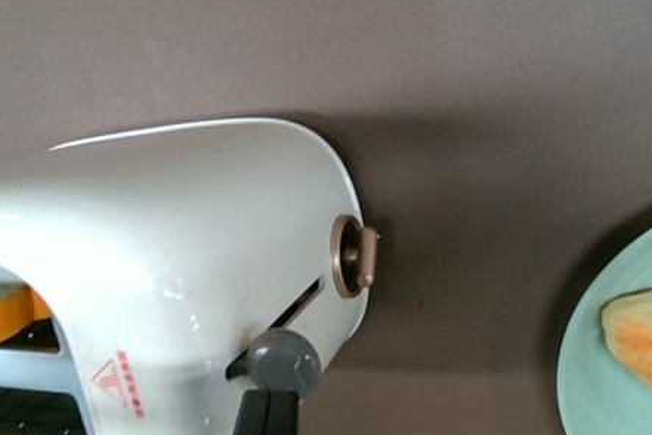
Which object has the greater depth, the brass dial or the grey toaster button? the brass dial
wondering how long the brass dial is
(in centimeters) approximately 3.8 cm
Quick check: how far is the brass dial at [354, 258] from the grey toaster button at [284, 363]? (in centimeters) approximately 10.6 cm
